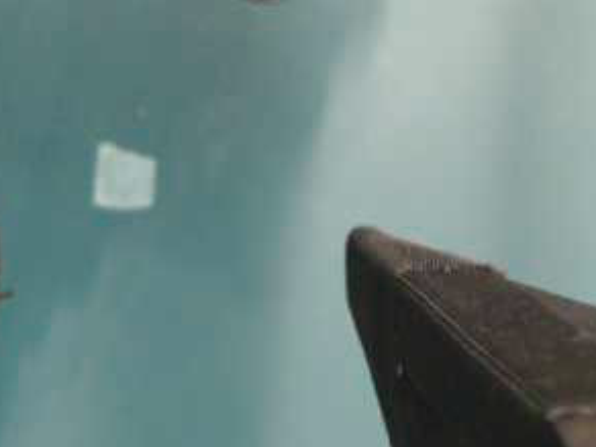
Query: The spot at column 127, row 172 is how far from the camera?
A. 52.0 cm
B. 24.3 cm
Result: B
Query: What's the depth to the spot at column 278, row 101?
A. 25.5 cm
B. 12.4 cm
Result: A
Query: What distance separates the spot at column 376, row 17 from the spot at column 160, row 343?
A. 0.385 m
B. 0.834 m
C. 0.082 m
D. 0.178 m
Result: C
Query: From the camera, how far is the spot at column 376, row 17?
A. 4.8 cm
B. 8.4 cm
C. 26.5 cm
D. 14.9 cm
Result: C
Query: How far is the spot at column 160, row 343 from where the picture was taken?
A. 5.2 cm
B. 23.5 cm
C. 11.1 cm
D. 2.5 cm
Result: B
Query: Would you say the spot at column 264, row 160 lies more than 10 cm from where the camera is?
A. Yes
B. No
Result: A
